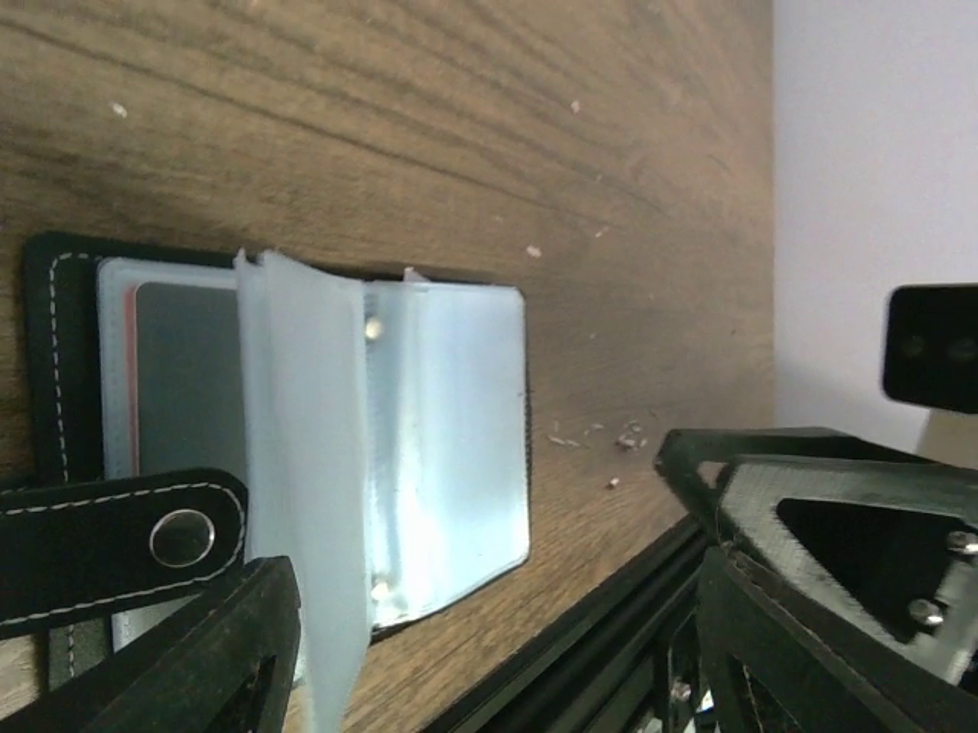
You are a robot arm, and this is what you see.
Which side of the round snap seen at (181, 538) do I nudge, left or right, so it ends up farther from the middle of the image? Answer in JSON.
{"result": "right"}
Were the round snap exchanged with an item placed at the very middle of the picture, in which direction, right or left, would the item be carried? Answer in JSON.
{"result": "left"}
